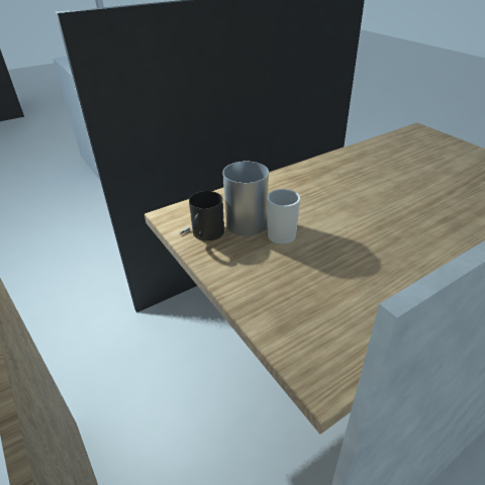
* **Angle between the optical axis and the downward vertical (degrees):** 52°
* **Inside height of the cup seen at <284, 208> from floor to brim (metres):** 0.096 m
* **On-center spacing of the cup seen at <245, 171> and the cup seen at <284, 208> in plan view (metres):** 0.092 m
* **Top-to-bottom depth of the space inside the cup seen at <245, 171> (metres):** 0.131 m
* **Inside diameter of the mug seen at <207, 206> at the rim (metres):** 0.070 m
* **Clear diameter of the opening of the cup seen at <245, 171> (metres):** 0.095 m
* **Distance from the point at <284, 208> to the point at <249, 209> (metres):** 0.083 m
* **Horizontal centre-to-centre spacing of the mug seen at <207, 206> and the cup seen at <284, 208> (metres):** 0.166 m
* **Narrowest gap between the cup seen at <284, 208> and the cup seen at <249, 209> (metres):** 0.008 m
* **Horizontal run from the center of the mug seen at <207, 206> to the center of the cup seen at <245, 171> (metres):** 0.091 m
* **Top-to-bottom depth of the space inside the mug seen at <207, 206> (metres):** 0.079 m
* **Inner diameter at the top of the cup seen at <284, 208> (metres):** 0.062 m
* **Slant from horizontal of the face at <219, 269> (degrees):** 0°
